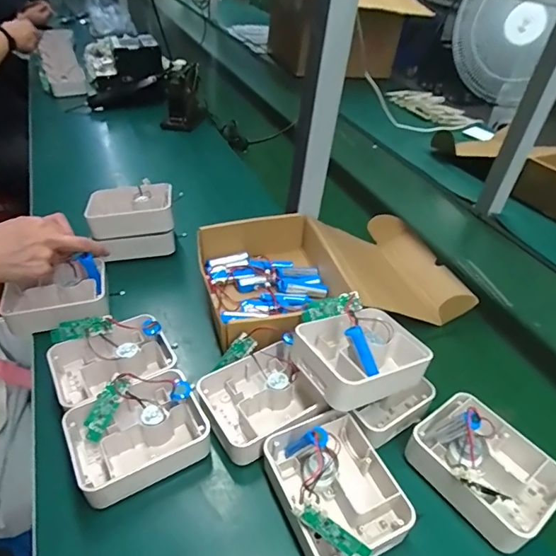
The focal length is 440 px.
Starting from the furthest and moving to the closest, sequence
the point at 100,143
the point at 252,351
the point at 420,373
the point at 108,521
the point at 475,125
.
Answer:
1. the point at 475,125
2. the point at 100,143
3. the point at 252,351
4. the point at 420,373
5. the point at 108,521

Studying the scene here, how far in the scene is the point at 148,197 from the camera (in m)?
0.688

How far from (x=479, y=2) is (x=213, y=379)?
1.321 metres

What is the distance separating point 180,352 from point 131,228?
0.217m

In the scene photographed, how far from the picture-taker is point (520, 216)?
35.70 inches

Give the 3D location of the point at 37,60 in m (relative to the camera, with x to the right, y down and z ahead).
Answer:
(-0.710, -0.641, 1.295)

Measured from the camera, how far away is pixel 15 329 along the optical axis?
554mm

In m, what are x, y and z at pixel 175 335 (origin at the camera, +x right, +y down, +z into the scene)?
(-0.137, 0.077, 0.589)

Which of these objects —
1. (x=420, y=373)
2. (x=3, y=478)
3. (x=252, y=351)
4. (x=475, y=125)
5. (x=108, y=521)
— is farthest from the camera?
(x=475, y=125)

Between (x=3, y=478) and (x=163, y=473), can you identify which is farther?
(x=3, y=478)

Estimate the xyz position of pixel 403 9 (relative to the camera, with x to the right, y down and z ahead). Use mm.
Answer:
(398, -853, 1418)

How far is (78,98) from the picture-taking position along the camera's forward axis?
3.834ft

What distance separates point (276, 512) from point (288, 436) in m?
0.070

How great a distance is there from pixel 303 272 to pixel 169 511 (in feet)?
1.219

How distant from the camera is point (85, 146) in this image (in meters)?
1.143

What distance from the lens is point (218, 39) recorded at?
201.4cm

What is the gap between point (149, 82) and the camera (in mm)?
1168

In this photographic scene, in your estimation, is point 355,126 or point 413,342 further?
point 355,126

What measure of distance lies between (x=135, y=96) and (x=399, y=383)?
3.448 feet

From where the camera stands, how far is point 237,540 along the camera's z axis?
0.407 metres

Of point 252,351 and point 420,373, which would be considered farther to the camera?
point 252,351

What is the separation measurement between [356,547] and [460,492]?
0.376 feet

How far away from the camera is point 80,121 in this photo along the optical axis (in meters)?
1.146
